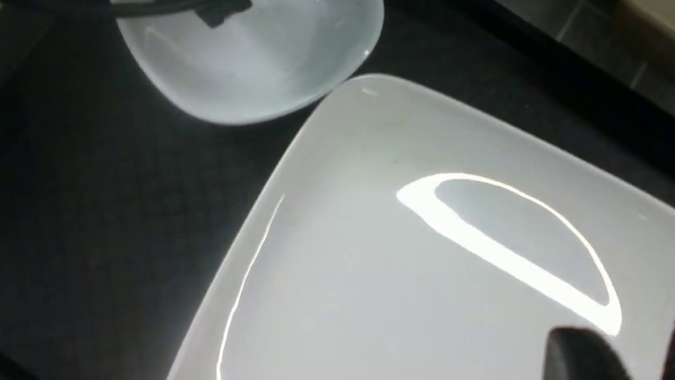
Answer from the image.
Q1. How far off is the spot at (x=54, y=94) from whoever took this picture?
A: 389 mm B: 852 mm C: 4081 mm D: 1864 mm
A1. A: 389 mm

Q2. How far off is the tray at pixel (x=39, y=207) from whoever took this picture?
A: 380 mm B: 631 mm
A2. A: 380 mm

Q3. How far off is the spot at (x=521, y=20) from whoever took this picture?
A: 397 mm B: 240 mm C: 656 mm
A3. A: 397 mm

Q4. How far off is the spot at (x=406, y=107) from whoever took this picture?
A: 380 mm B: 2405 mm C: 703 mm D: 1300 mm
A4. A: 380 mm

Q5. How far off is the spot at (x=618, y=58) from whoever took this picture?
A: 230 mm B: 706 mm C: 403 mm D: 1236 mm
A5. C: 403 mm

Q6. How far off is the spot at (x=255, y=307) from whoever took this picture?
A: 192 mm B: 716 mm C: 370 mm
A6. C: 370 mm

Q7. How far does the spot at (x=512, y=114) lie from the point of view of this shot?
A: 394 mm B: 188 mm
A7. A: 394 mm

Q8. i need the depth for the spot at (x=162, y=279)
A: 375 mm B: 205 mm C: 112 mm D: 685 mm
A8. A: 375 mm

